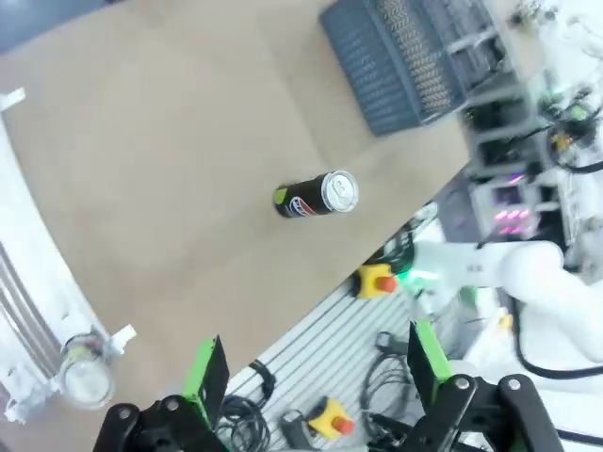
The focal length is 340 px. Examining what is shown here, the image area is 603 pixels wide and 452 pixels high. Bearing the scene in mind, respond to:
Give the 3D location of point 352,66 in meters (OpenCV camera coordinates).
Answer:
(0.087, -0.345, 0.597)

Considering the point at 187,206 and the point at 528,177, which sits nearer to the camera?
the point at 187,206

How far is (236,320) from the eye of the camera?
50.0cm

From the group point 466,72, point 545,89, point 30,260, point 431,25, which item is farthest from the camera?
point 466,72

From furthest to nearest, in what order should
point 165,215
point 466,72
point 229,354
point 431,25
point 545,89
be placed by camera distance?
1. point 466,72
2. point 545,89
3. point 431,25
4. point 229,354
5. point 165,215

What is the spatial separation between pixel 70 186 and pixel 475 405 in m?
0.466

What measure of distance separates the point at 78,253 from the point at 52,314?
8.7cm

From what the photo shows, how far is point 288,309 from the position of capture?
555 millimetres

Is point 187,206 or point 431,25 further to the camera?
point 431,25

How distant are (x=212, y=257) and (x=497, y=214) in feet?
9.550

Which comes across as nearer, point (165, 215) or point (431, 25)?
point (165, 215)

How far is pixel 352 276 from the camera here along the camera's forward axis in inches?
32.58

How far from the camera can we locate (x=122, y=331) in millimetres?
398

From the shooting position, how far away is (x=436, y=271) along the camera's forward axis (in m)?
0.861

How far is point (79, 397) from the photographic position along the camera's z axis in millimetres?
245

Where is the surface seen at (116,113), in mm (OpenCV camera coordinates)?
(-262, -178, 391)

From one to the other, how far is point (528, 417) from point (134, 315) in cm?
45.1

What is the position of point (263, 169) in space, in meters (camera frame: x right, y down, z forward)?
(-0.071, -0.119, 0.525)

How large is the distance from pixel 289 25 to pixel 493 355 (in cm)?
118.7

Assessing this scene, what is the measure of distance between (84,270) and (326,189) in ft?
1.088

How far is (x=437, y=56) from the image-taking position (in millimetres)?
677

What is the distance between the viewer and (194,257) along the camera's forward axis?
18.24 inches

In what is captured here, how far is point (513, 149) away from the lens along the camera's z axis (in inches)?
93.46
